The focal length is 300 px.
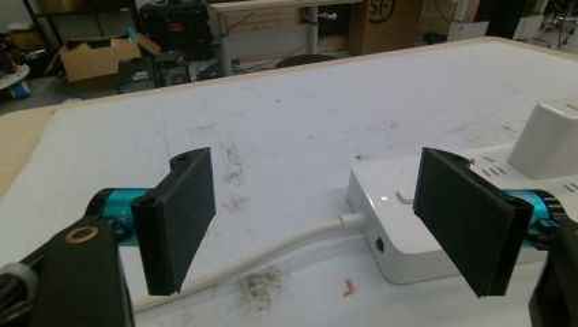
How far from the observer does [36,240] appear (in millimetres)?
213

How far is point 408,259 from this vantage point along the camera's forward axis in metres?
0.165

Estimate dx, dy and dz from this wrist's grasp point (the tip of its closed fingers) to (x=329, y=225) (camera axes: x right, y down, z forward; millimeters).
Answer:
(17, 34, 85)

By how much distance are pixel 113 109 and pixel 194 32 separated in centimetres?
243.1

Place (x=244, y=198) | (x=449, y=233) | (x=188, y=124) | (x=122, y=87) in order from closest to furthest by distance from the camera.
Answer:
(x=449, y=233)
(x=244, y=198)
(x=188, y=124)
(x=122, y=87)

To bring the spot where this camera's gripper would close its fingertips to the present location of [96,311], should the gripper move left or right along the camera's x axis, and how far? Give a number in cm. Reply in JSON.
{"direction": "left", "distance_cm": 3.8}

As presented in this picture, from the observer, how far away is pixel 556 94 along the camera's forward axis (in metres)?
0.390

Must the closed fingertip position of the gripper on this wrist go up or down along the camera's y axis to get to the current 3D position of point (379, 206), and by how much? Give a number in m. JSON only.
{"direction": "down", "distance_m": 0.020}

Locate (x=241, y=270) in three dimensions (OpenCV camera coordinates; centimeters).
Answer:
(-3.0, 6.9, 19.0)

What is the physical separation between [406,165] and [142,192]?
0.196 metres

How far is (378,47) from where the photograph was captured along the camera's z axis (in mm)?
2577

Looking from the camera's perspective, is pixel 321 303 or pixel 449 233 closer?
pixel 449 233

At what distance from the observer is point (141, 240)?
68 millimetres

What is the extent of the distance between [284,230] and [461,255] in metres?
0.145

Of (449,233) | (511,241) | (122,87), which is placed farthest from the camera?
(122,87)

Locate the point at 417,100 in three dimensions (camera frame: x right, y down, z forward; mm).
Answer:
(168, -83, 386)

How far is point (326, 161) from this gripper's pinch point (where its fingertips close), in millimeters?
170

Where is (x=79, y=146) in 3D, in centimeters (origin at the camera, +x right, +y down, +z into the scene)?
(-22.4, -1.8, 31.4)

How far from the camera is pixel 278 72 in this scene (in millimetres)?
480

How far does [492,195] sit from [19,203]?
1.066ft

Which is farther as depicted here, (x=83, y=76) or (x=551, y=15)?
(x=551, y=15)

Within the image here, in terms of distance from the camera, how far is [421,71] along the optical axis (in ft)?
1.546

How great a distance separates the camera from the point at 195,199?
0.284 feet

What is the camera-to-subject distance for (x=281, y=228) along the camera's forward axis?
0.713ft

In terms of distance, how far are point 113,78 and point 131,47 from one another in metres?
0.251

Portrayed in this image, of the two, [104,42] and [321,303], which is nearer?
[321,303]

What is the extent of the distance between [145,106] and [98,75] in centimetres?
206.1
